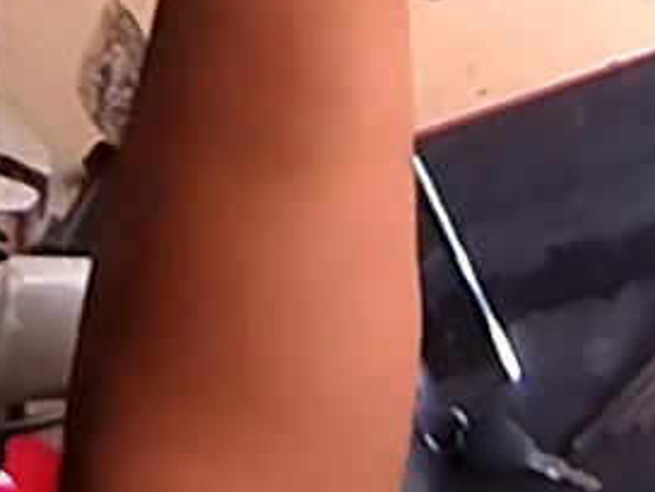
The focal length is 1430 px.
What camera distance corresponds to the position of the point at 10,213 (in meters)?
0.323

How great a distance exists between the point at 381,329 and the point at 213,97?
0.073 m

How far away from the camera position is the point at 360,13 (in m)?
0.318

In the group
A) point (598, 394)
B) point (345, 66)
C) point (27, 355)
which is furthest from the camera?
point (598, 394)

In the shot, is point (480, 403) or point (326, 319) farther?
point (480, 403)

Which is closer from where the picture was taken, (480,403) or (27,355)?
(27,355)

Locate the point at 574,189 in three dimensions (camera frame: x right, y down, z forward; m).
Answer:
(0.122, -0.028, 0.700)

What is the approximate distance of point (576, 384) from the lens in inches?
26.51

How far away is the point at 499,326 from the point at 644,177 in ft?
0.344

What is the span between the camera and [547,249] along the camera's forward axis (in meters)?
0.690

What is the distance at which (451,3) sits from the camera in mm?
1062

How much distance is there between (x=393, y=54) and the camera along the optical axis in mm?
330

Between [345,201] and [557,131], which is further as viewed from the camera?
[557,131]

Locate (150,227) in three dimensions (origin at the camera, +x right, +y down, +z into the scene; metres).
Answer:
(-0.043, -0.004, 0.351)

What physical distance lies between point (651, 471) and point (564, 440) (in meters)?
0.044

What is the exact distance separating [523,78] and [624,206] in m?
0.376

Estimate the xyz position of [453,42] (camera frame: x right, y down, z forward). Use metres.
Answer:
(0.093, -0.149, 1.050)

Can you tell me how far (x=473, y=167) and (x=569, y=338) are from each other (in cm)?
9.7

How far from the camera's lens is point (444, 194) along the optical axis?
2.308 feet

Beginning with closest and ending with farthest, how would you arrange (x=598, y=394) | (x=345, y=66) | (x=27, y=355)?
1. (x=345, y=66)
2. (x=27, y=355)
3. (x=598, y=394)

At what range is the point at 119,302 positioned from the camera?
1.191ft

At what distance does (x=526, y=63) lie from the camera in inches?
41.59

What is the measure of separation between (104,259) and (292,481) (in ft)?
0.239
